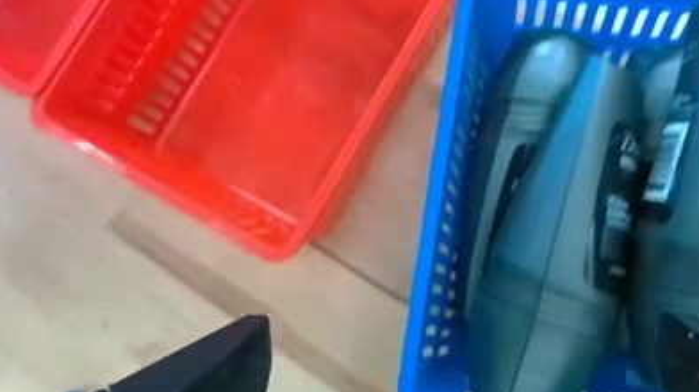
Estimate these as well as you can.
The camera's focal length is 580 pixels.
In the hand cam, gripper up or down to aim squarely at the blue basket at pixel <617, 8>? Answer: up
In the direction the gripper is pointing, how far off is the blue basket at pixel <617, 8>? Answer: 12.5 cm
Camera view: the blue basket at pixel <617, 8> left or right of the gripper? Answer: right
